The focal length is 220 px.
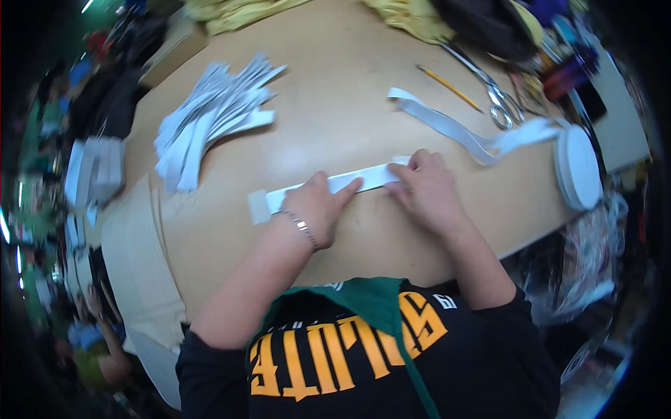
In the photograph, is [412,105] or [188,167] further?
[188,167]

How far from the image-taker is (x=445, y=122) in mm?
284

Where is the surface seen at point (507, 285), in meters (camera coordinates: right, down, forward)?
(0.238, 0.098, 0.210)

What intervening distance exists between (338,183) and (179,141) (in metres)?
0.322

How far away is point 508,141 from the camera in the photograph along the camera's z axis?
27.9cm

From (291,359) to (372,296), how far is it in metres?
0.119

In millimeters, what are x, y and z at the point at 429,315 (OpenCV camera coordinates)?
(94, 100, 179)

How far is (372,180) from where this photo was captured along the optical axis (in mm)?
315

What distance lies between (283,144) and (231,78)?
0.188 metres

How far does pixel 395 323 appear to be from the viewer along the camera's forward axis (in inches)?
7.15

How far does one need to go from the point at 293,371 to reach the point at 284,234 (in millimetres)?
135

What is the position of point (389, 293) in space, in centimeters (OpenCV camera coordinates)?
(6.7, 9.4, 23.8)

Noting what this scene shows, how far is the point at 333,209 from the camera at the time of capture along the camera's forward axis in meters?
0.260

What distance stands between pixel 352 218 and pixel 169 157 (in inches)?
15.07

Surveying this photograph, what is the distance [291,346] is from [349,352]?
0.057 meters

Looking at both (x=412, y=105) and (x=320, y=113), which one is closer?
(x=412, y=105)

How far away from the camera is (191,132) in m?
0.315

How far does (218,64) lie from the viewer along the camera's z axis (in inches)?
12.80

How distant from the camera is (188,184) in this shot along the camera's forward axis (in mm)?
348

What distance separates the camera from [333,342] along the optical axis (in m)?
0.183
